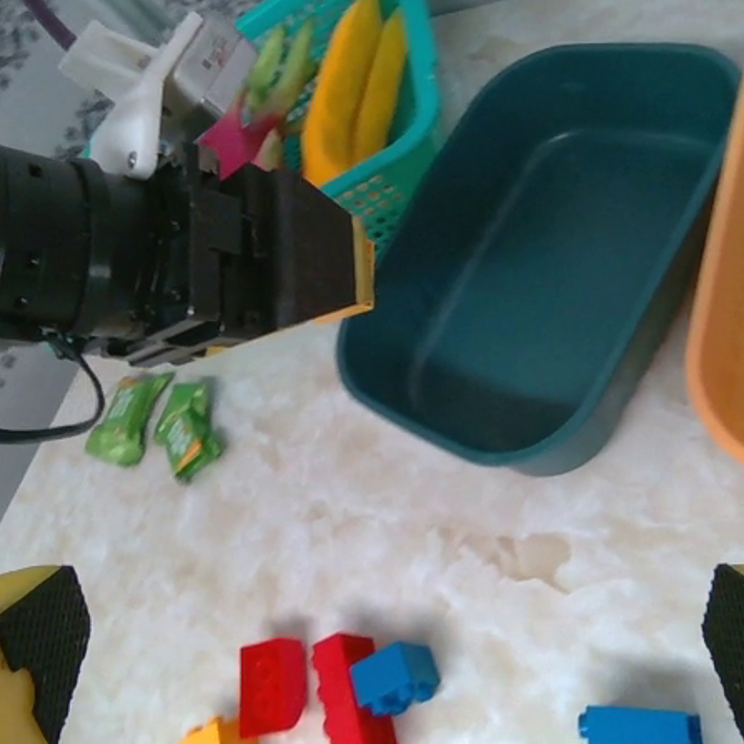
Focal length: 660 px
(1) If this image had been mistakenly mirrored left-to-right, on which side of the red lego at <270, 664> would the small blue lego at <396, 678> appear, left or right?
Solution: left
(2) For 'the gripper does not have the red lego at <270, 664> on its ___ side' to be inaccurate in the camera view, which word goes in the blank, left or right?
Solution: left
